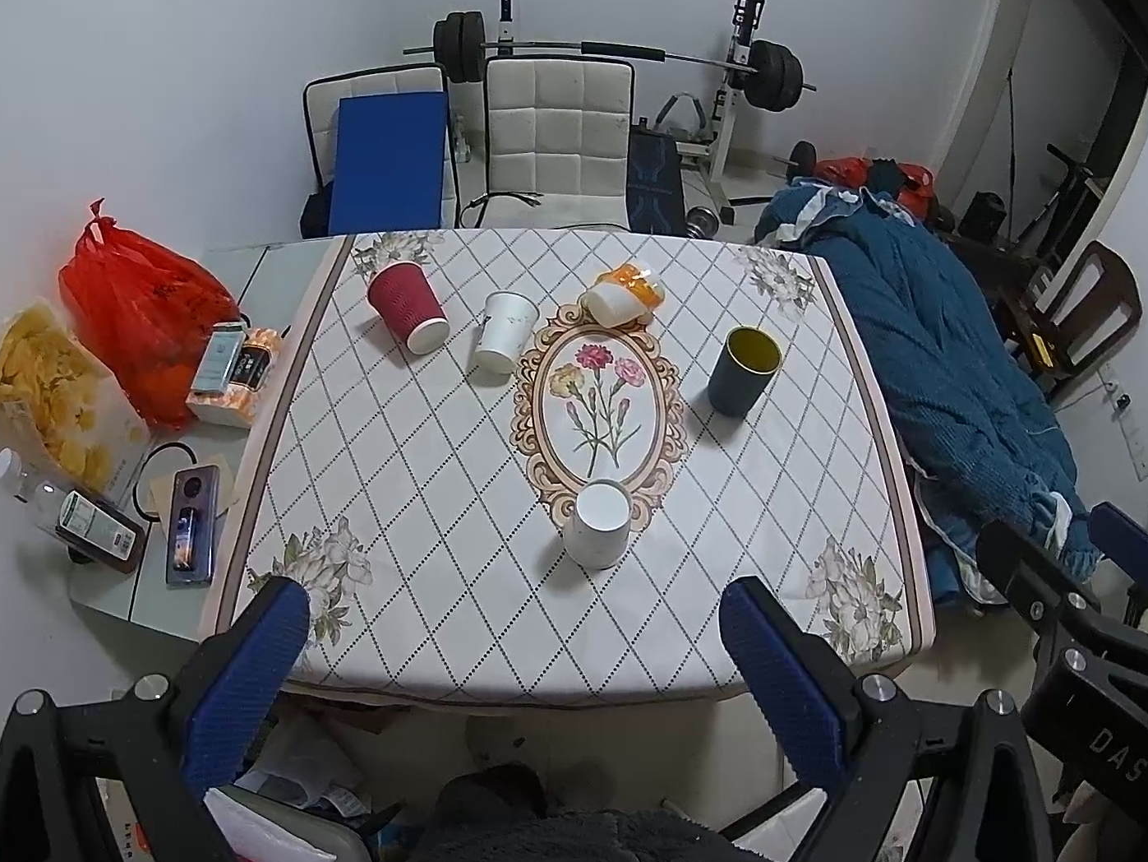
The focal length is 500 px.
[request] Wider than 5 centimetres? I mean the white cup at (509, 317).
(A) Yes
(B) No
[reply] (A)
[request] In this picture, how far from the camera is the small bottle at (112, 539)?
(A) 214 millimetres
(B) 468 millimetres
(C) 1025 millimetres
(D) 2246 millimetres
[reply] (B)
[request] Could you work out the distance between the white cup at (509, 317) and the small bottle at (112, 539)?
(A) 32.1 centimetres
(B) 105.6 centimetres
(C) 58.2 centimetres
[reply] (C)
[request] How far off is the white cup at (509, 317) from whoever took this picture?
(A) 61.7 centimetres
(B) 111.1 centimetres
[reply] (A)
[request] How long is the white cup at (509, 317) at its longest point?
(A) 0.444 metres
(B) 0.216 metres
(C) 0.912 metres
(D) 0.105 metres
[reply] (D)
